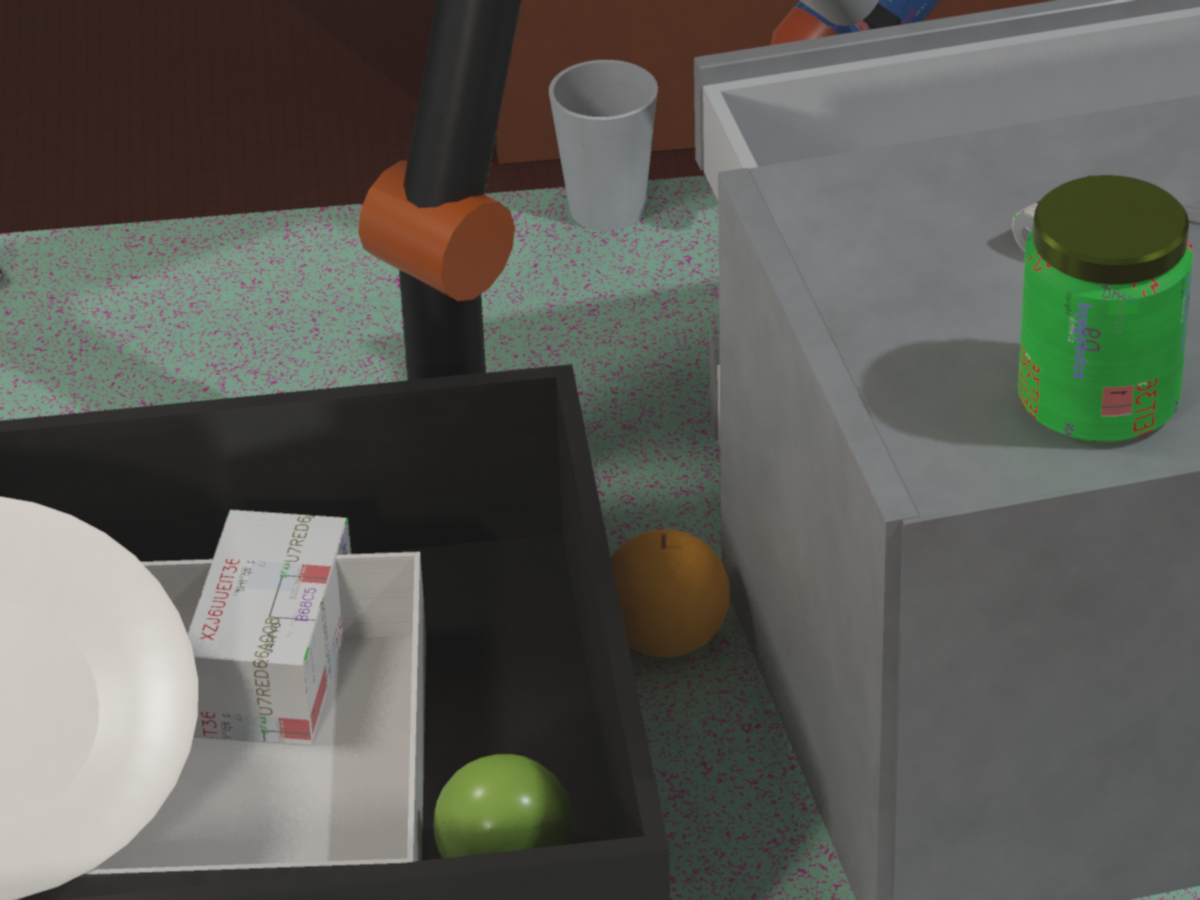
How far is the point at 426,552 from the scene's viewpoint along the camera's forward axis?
221.7 centimetres

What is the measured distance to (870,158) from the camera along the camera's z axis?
202.2 centimetres

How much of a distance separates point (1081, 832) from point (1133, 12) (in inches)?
20.26

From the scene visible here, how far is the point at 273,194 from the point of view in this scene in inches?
143.27

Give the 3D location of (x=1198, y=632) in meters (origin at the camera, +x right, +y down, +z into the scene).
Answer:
(0.299, 0.091, 1.874)

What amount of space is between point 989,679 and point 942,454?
120 mm

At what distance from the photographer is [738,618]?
216.7cm

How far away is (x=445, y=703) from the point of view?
6.935ft

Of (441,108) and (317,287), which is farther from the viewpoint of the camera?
(317,287)

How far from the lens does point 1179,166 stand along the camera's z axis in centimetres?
200.8

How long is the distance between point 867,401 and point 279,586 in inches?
16.03

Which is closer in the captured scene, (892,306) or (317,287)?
(892,306)

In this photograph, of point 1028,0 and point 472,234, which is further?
point 1028,0

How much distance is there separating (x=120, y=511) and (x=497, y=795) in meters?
0.35

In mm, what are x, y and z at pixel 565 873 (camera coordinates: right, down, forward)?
(-17, 209, 1854)

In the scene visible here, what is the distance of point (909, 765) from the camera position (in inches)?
74.08

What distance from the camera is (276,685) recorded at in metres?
2.06
